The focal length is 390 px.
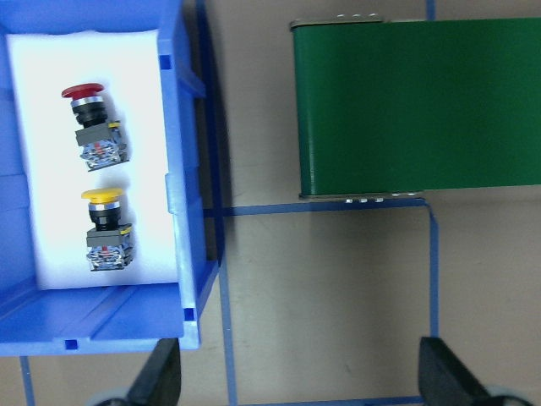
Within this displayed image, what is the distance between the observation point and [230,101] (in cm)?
41.9

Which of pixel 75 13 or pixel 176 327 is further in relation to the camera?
pixel 75 13

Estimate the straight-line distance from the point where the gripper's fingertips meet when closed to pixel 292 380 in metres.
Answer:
0.339

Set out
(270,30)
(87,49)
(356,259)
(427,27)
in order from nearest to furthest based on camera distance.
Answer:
(427,27)
(87,49)
(270,30)
(356,259)

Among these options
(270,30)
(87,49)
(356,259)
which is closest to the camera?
(87,49)

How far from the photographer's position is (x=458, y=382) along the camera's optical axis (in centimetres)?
11.4

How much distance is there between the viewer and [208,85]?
417 mm

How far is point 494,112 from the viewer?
1.175ft

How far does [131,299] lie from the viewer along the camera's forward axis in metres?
0.386

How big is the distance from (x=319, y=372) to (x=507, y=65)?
376 mm

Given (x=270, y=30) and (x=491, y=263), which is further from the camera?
(x=491, y=263)

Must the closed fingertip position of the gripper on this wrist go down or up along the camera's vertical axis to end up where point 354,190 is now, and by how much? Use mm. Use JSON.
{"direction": "up", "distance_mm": 70}

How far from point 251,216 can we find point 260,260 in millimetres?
51

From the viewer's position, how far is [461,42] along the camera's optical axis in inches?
13.76

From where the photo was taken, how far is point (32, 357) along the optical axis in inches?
17.96

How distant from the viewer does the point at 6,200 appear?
0.368m

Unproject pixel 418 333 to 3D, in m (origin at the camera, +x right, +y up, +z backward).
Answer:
(0.170, -0.151, -0.457)

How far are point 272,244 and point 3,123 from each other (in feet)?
0.960

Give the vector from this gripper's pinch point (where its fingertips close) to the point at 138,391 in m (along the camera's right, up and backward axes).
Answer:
(-0.051, 0.005, 0.049)

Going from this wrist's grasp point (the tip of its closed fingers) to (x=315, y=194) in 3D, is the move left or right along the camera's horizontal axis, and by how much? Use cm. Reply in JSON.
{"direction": "right", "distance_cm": 2.7}

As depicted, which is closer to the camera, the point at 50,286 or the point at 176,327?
the point at 176,327

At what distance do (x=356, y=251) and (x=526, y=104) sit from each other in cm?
21.8

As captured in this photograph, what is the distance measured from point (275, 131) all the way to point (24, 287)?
0.299m

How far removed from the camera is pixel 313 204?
43.5 centimetres

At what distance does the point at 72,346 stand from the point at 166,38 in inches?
9.73

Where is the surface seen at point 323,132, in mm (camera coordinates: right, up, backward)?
(46, 66, -357)

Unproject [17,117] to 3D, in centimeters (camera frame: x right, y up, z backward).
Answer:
(-25.4, 8.7, -38.9)
